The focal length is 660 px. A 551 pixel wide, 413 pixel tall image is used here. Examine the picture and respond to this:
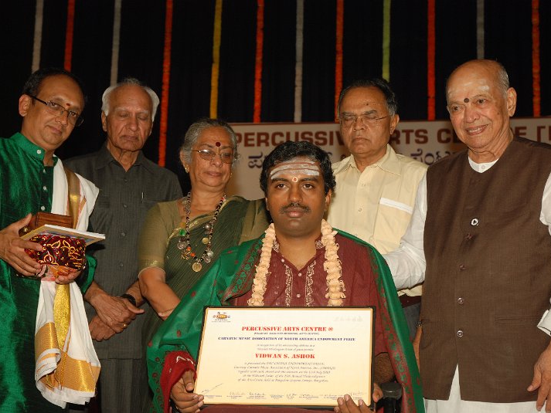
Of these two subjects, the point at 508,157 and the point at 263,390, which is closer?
the point at 263,390

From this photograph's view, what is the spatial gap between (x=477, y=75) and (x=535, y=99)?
14.6 ft

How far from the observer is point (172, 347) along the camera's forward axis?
2814 millimetres

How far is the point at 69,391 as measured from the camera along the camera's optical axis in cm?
305

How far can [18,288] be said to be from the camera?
9.97 ft

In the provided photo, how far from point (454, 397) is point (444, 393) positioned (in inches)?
1.9

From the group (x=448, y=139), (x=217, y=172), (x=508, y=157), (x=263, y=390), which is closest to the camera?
(x=263, y=390)

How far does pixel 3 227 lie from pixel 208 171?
3.63ft

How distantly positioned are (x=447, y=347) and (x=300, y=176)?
958mm

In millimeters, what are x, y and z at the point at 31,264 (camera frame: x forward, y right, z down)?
(2847, -1049, 249)

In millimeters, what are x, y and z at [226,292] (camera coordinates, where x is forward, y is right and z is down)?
(2876, -214, 372)

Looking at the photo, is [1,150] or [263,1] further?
[263,1]

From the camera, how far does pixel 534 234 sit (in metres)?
2.66

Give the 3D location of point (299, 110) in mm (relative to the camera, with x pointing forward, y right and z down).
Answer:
(7455, 269, -1076)

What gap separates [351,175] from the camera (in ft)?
12.5

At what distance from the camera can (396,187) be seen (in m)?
3.60

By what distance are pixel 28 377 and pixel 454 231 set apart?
2.00 meters

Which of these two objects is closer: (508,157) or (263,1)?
(508,157)

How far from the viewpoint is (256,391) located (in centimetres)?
241

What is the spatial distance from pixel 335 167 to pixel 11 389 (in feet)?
6.88

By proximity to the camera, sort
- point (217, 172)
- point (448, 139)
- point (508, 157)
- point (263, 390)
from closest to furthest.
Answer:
point (263, 390) < point (508, 157) < point (217, 172) < point (448, 139)

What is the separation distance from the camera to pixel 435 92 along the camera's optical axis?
7.14m

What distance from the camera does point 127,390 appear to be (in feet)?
11.9
